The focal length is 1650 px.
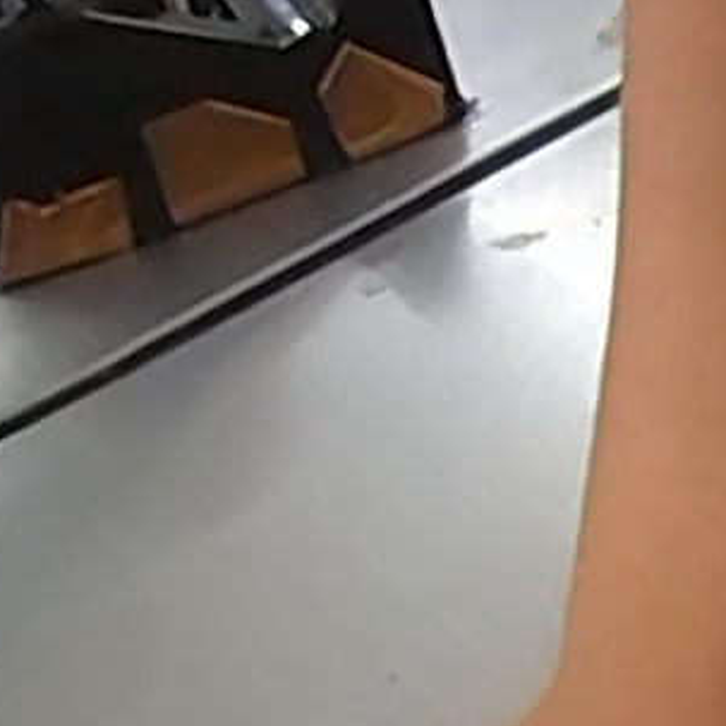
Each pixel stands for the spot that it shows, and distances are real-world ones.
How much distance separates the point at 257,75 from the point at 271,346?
9.4 centimetres

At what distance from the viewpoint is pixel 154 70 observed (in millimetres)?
504

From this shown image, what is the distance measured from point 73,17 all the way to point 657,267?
244mm

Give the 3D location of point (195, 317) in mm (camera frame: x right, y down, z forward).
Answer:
(-49, -14, 500)

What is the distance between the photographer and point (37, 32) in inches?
19.35

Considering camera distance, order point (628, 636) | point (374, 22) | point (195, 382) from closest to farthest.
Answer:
point (628, 636) → point (195, 382) → point (374, 22)

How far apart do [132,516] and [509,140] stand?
0.608 ft

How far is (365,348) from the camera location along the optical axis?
47.2 centimetres

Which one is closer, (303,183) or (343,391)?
(343,391)

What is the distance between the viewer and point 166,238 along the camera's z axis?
53.6 centimetres

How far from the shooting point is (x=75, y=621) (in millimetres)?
420

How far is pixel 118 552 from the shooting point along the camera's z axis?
1.417 ft

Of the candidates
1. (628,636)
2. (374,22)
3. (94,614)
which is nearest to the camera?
(628,636)

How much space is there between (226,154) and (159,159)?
21mm

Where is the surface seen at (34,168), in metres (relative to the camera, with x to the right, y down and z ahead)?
(-0.097, -0.058, 0.508)

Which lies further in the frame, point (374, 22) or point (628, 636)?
point (374, 22)

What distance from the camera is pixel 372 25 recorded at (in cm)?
52.5

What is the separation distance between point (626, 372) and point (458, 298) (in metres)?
0.173

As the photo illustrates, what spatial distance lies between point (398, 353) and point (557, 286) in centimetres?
4.9

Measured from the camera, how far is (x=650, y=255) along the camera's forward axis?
312 mm

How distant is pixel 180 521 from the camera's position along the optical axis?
0.438 meters

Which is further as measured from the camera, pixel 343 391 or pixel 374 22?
pixel 374 22

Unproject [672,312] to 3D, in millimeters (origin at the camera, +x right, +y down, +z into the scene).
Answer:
(57, -9, 301)
